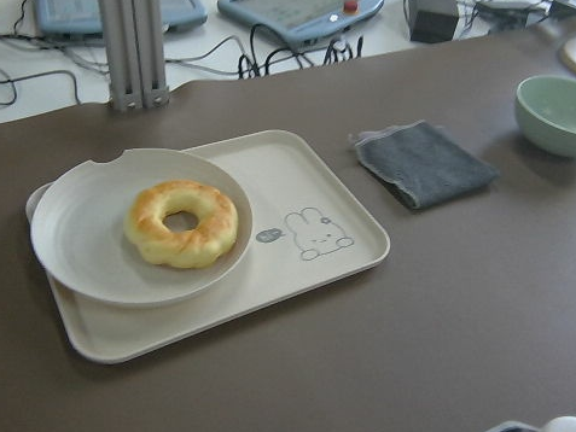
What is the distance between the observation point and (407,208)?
63.4cm

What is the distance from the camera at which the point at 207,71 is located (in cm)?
99.2

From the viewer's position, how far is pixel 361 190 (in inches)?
25.57

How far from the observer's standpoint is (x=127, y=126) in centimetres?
71.1

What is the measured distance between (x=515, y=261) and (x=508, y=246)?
0.072 ft

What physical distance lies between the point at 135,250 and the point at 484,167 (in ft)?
1.44

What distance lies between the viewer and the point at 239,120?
2.457 ft

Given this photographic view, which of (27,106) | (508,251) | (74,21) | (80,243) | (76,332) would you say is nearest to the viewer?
(76,332)

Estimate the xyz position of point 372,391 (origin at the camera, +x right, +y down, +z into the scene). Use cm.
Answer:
(6.9, 14.3, 45.9)

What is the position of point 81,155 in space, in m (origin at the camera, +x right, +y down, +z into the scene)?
(-0.245, -0.072, 0.662)

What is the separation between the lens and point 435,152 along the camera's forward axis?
726 millimetres

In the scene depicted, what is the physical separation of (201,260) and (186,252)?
0.01 m

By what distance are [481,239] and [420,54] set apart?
448mm

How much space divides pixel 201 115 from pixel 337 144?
187 mm

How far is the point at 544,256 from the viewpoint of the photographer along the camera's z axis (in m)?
0.60

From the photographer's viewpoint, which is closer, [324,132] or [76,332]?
[76,332]

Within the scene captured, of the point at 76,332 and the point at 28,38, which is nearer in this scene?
the point at 76,332

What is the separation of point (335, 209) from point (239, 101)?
0.25 meters

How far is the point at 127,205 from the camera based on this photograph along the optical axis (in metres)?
0.58

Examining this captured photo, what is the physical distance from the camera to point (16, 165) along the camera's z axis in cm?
63.7

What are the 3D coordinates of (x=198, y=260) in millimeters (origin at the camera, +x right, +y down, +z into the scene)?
(-83, 41, 518)

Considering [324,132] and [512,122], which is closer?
[324,132]

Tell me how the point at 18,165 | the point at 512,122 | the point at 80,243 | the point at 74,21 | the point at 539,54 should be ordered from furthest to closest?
the point at 74,21, the point at 539,54, the point at 512,122, the point at 18,165, the point at 80,243
